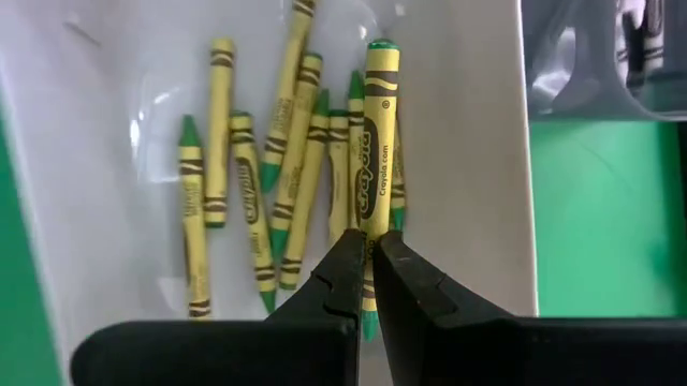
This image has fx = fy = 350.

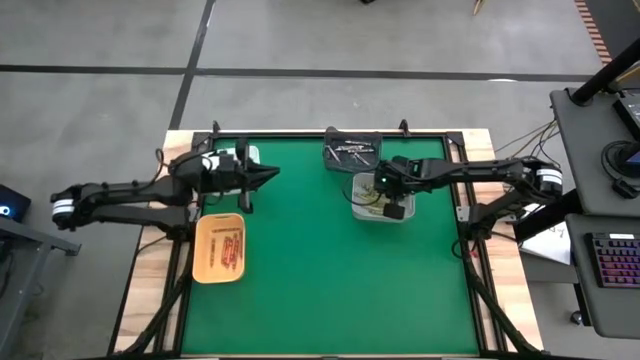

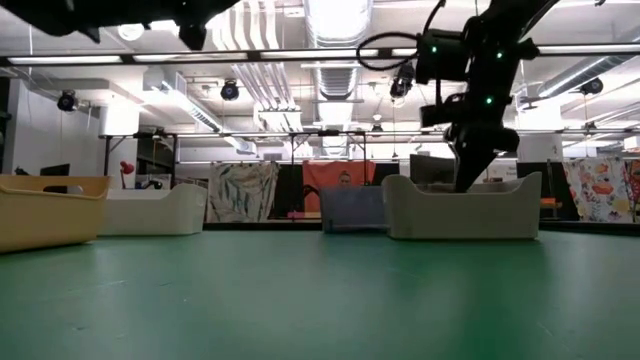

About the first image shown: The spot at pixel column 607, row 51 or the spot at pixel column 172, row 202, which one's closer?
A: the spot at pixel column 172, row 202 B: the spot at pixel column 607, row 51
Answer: A: the spot at pixel column 172, row 202
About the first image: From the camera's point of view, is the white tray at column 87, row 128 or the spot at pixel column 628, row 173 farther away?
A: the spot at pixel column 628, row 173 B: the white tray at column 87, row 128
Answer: A: the spot at pixel column 628, row 173
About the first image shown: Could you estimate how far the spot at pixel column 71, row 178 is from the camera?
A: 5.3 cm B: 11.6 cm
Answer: B: 11.6 cm
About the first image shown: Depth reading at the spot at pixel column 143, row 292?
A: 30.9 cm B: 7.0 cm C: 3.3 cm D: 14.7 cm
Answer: D: 14.7 cm
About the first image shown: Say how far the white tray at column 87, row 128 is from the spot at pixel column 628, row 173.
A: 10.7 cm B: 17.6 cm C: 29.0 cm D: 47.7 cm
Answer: C: 29.0 cm
